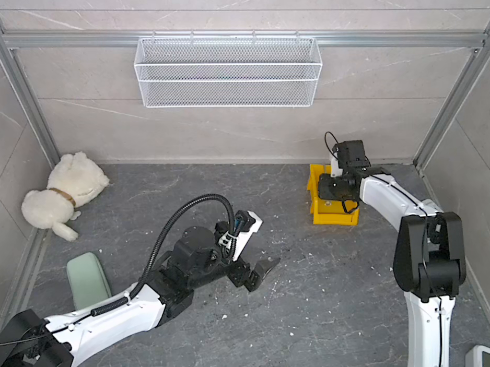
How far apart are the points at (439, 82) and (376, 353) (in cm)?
74.1
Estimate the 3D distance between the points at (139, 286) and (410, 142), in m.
1.019
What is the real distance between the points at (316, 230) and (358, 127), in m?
0.358
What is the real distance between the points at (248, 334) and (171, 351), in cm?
18.0
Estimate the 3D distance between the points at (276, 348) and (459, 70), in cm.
87.4
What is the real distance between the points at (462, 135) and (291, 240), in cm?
57.1
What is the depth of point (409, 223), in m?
0.608
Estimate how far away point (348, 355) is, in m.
0.854
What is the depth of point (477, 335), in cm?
88.4
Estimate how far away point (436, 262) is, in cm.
61.3
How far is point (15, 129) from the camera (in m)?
1.046
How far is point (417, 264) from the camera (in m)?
0.611
